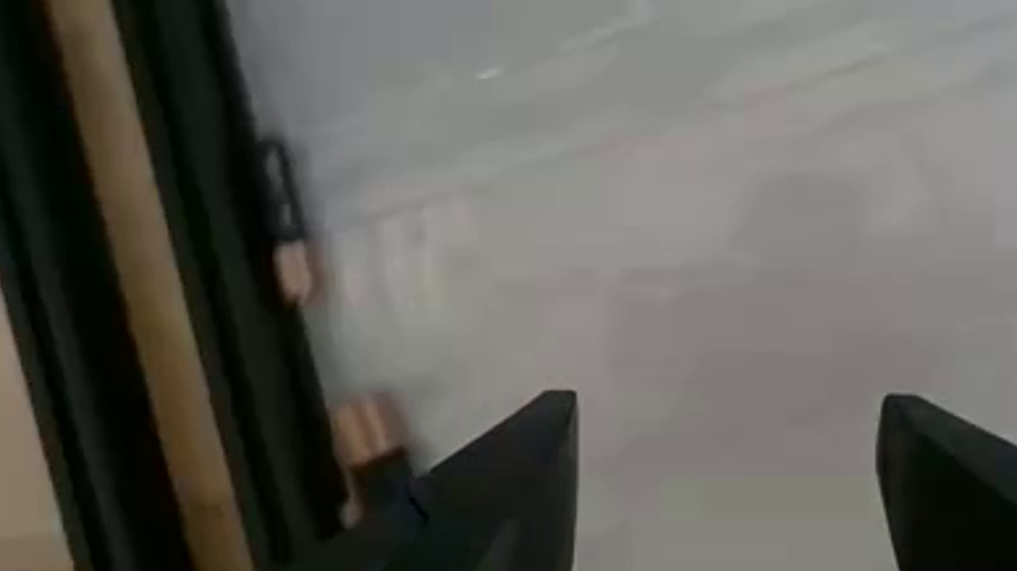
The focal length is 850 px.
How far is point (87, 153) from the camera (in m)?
0.25
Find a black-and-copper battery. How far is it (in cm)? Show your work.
Pixel: (284, 213)
Edges: (270, 141), (301, 305)
Apparent size = sqrt((301 - 270)**2 + (305 - 141)**2) = 167 px
True size ~ 4.6 cm
Depth = focal length * true size / apparent size = 850 * 4.6 / 167 = 23.4 cm
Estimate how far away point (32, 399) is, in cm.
23.8
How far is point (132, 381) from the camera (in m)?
0.24
